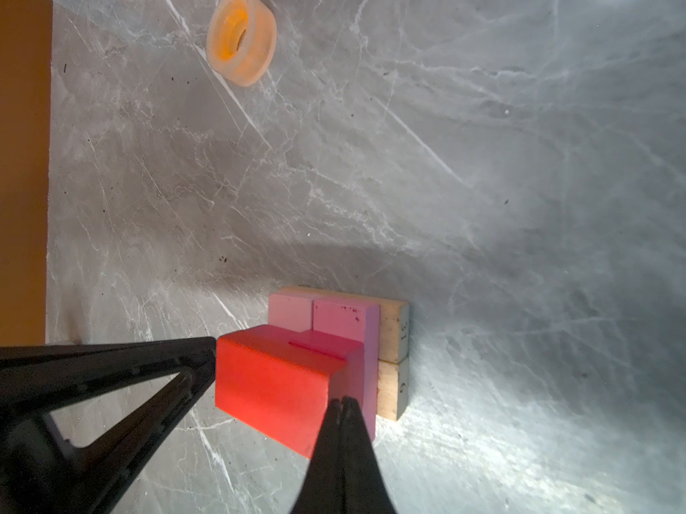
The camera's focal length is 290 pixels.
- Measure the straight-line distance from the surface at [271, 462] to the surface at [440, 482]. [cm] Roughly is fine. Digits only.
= 11
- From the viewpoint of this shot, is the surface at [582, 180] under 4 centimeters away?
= No.
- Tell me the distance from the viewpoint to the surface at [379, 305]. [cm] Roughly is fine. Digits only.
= 13
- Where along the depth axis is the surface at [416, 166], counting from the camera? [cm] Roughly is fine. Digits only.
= 14
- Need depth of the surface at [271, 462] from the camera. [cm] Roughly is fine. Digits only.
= 20
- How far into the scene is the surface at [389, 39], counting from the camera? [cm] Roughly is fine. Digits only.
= 15
